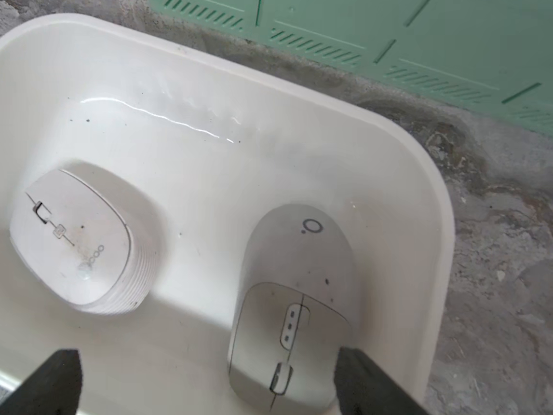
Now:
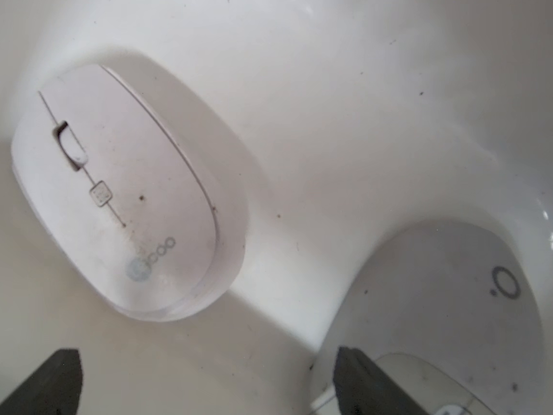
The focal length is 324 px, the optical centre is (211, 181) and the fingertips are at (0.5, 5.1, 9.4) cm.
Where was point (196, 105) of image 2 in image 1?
[118, 181]
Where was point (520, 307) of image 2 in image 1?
[323, 236]
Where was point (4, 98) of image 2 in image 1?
[6, 199]
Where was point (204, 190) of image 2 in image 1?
[118, 215]
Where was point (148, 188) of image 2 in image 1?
[86, 220]
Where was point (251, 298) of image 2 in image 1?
[175, 298]
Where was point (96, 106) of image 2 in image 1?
[56, 188]
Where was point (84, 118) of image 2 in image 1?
[49, 196]
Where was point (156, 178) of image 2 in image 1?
[90, 214]
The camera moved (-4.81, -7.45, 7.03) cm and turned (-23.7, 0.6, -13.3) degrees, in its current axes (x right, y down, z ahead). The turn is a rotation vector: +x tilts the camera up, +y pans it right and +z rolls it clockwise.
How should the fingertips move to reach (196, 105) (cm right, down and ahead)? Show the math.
Same point in image 1: (118, 181)
Lens distortion: small
With the camera's turn undone = (118, 181) rotated by (23.7, -0.6, 13.3) degrees = (124, 14)
Disparity in y = 14 - 105 = -91 px
Pixels from centre = 14 - 181 = -167 px
Depth = (focal length · move down - pixels from centre · move ahead) / disparity = (324 · (-7.45) - (-167) · 7.03) / (-91) = (-2413.8 - (-1174.01)) / (-91) = -1239.79 / (-91) = 13.6 cm
Right of the camera ≈ -0.6 cm
Down from the camera ≈ -3.0 cm
Offset = (right, down, depth) - fingertips = (-0.6, -3.0, 13.6) - (0.5, 5.1, 9.4) = (-1.1, -8.1, 4.2) cm
Between the fingers? no
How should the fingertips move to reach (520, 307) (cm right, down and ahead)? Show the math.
Same point in image 1: (323, 236)
Lens distortion: small
With the camera's turn undone = (323, 236) rotated by (23.7, -0.6, 13.3) degrees = (319, 125)
Disparity in x = 319 - 520 = -201 px
Pixels from centre = 319 - 211 = 108 px
Depth = (focal length · move right - pixels from centre · move ahead) / disparity = (324 · (-4.81) - 108 · 7.03) / (-201) = (-1558.44 - 759.24) / (-201) = -2317.68 / (-201) = 11.5 cm
Right of the camera ≈ 11.1 cm
Down from the camera ≈ 4.2 cm
Offset = (right, down, depth) - fingertips = (11.1, 4.2, 11.5) - (0.5, 5.1, 9.4) = (10.6, -0.9, 2.1) cm
Between the fingers? no
